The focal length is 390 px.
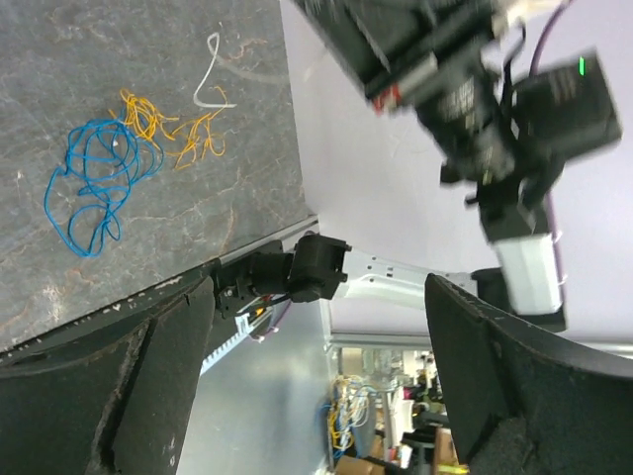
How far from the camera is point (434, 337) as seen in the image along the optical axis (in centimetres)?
13.6

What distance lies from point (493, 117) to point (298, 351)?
57.4 centimetres

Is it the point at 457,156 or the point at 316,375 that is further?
the point at 316,375

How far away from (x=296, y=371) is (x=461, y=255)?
1.309 ft

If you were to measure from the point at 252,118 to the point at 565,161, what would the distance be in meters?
0.468

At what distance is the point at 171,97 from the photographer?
1.493ft

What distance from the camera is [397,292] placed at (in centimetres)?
52.3

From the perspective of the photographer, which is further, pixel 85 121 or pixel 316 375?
pixel 316 375

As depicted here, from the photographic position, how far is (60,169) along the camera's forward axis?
32.4 cm

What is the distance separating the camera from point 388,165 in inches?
31.28

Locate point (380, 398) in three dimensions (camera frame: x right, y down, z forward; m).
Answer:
(0.205, 0.569, 1.376)

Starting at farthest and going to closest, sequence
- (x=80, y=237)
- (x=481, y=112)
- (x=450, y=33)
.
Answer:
(x=80, y=237), (x=481, y=112), (x=450, y=33)

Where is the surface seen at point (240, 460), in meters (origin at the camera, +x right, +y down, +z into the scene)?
(-0.116, 0.315, 0.545)

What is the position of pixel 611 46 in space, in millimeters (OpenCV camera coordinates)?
(474, -315, 630)

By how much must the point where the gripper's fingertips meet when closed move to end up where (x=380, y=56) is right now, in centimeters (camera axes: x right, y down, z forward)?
(4.1, -14.0, 10.7)

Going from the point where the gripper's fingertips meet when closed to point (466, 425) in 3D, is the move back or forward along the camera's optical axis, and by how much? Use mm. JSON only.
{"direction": "back", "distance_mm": 42}

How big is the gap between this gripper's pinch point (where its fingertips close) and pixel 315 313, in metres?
0.698

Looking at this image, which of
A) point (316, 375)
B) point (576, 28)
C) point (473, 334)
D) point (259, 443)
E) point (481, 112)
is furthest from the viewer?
point (316, 375)

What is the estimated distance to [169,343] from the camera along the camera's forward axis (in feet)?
0.351

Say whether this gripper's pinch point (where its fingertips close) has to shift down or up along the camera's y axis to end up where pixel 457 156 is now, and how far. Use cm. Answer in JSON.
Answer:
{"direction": "up", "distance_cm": 8.5}

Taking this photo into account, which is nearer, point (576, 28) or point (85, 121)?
point (85, 121)

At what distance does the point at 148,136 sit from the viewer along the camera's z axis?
1.367 feet

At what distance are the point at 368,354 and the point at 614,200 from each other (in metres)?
0.589

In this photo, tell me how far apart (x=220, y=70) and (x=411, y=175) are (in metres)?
0.417

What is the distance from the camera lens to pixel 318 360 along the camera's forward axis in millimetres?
836

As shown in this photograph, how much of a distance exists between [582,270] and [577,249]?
41mm

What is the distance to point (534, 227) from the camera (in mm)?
345
